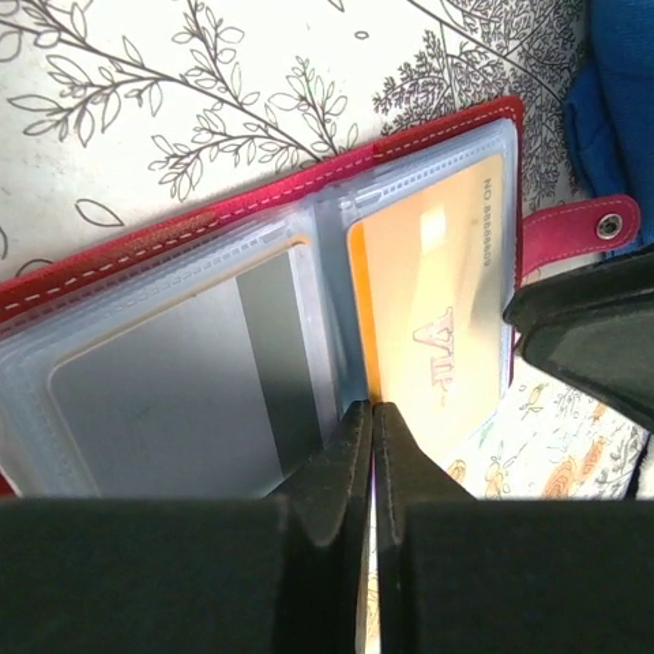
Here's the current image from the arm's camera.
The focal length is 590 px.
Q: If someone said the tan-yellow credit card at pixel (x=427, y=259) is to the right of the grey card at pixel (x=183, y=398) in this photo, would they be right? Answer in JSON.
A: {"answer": "yes"}
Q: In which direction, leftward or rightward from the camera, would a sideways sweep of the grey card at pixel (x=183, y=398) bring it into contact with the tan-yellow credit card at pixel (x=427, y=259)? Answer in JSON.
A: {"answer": "rightward"}
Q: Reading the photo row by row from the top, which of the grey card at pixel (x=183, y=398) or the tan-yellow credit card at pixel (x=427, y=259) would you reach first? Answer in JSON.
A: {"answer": "the tan-yellow credit card"}
